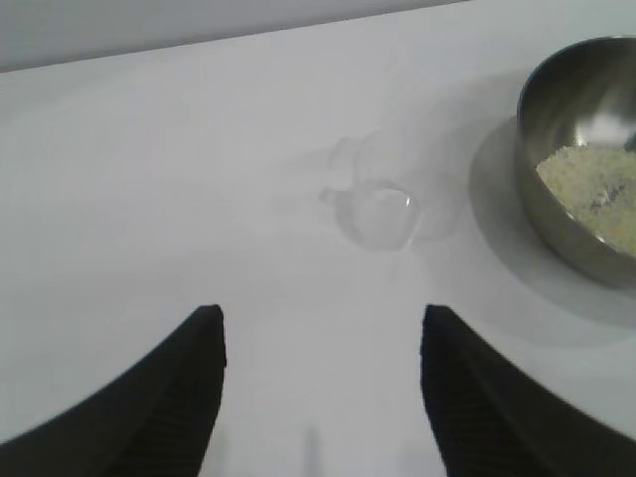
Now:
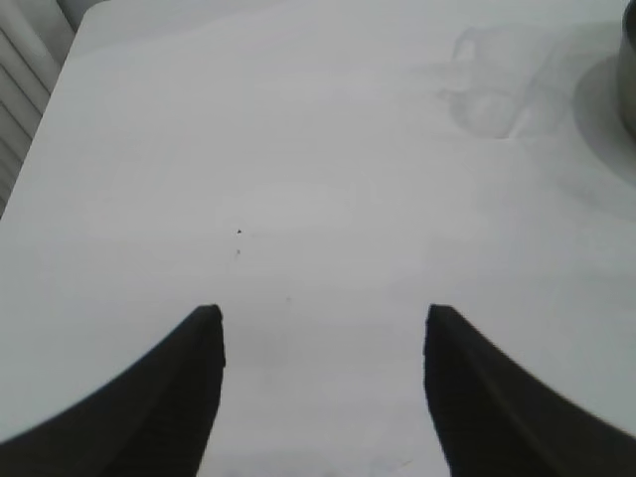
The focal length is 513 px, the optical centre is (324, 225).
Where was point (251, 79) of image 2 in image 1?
[85, 202]
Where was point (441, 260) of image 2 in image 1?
[345, 445]
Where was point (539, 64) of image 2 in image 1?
[427, 140]
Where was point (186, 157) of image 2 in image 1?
[4, 341]
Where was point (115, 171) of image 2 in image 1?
out of view
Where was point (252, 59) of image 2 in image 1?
[84, 171]
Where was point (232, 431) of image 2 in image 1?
out of view
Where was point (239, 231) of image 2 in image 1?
hidden
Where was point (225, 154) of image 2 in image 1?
[57, 328]
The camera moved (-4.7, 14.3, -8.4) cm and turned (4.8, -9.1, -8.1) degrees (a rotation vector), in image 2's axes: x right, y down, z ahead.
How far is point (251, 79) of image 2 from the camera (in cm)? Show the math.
Match in image 1: (85, 202)
Lens distortion: small
With the camera's turn undone = (85, 202) rotated by (-4.8, 9.1, 8.1) degrees = (181, 219)
Parallax in y = 219 - 79 = 140 px
Pixels from centre = 219 - 225 = -6 px
Depth = (focal length * move down - pixels from centre * move ahead) / parallax = (513 * 14.3 - (-6) * (-8.4)) / 140 = (7335.9 - 50.4) / 140 = 7285.5 / 140 = 52.0 cm
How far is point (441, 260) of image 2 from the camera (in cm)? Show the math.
Match in image 1: (345, 445)
Lens distortion: small
With the camera's turn undone = (345, 445) rotated by (-4.8, 9.1, 8.1) degrees = (394, 508)
Parallax in y = 508 - 260 = 248 px
Pixels from centre = 508 - 225 = 283 px
Depth = (focal length * move down - pixels from centre * move ahead) / parallax = (513 * 14.3 - 283 * (-8.4)) / 248 = (7335.9 - (-2377.2)) / 248 = 9713.1 / 248 = 39.2 cm
